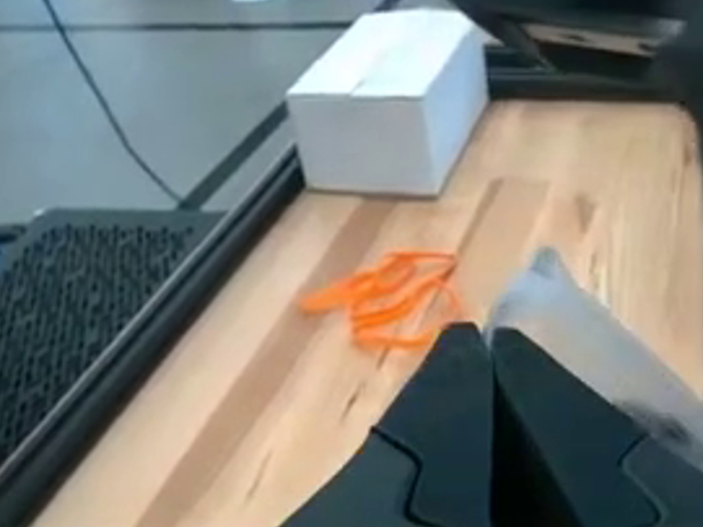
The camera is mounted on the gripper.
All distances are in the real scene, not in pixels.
The estimated distance from the spot at pixel [193, 279] to the spot at pixel [351, 320] is 11.1 centimetres.
Compared with the spot at pixel [206, 421], the spot at pixel [128, 164] is farther from the lens by 189.2 centimetres.
From where the picture was taken, the spot at pixel [504, 253] is about 52.4 centimetres away.
